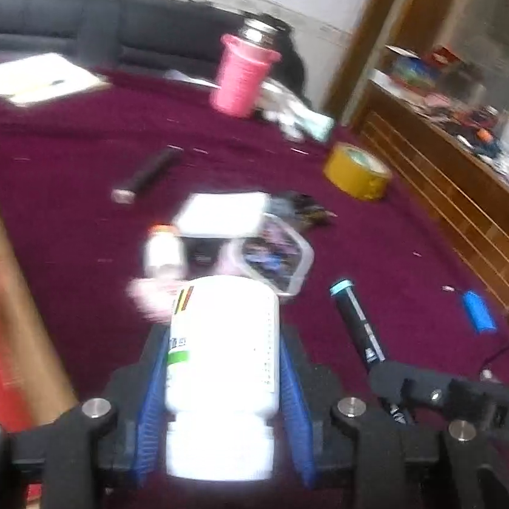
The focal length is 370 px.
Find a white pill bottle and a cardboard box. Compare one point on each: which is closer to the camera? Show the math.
White pill bottle: pixel (223, 347), depth ~ 9.4 cm
Cardboard box: pixel (31, 361), depth ~ 19.2 cm
Comparison: 9.4 < 19.2
Closer to the camera: white pill bottle
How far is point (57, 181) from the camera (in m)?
0.37
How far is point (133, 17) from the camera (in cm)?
130.1
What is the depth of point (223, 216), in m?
0.35
